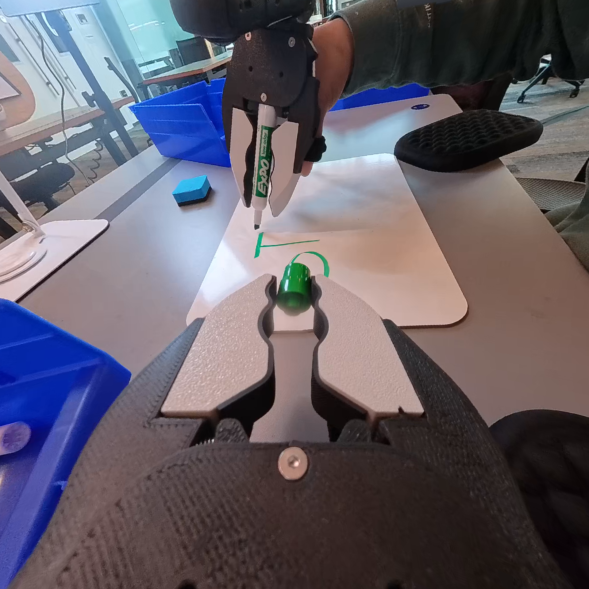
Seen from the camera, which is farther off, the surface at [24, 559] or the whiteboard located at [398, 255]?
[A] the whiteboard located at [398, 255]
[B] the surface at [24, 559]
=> [A] the whiteboard located at [398, 255]
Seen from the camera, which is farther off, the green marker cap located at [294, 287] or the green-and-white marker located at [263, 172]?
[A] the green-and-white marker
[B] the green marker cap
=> [A] the green-and-white marker
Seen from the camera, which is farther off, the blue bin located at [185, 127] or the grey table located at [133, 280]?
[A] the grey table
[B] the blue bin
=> [B] the blue bin
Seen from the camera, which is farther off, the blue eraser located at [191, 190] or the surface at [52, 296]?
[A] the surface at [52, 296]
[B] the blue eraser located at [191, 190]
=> [B] the blue eraser located at [191, 190]
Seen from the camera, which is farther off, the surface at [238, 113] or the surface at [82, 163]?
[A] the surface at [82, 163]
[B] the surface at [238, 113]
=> [A] the surface at [82, 163]
